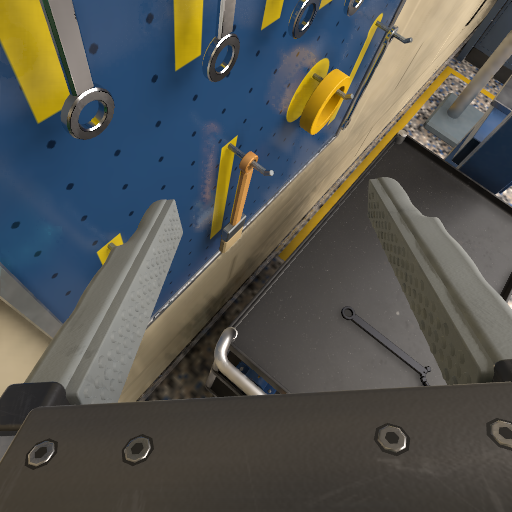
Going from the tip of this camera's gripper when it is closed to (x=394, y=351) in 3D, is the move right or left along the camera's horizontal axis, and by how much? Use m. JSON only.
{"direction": "right", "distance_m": 0.279}

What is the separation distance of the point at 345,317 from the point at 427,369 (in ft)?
0.638

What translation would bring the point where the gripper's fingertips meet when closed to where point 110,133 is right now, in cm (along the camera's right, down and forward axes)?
(-12.4, -7.8, 14.6)

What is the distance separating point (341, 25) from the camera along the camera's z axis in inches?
22.42

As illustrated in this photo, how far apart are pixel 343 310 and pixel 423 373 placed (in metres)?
0.201

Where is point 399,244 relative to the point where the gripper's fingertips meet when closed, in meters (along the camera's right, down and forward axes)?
(0.038, 0.017, -0.045)

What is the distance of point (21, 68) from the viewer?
0.712ft

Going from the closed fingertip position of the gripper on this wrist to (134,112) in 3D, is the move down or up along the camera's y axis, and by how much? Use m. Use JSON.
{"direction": "up", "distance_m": 0.097}

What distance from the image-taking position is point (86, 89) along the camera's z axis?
0.214m

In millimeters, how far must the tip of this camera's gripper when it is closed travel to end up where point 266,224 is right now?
1041

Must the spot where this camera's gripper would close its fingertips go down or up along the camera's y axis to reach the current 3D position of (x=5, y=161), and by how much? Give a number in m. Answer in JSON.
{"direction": "up", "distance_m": 0.039}

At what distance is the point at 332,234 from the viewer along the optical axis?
0.908 meters

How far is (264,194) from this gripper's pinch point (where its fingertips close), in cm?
69.4

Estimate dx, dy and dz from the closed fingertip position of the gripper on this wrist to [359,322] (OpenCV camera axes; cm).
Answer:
(21.1, 16.1, 64.9)

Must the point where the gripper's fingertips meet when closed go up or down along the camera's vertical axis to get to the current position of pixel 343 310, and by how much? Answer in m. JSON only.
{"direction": "down", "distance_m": 0.137}

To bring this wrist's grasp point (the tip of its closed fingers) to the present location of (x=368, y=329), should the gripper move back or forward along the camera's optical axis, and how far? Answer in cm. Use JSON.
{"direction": "forward", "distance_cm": 64.5}

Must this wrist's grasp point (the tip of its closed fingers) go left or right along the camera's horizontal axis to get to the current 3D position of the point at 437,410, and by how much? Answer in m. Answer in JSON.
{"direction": "right", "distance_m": 0.020}

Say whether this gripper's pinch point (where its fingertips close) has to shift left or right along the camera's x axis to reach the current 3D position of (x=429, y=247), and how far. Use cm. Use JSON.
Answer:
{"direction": "right", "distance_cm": 4.2}

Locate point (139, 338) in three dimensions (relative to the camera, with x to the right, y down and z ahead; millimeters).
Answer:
(-35, 25, 116)
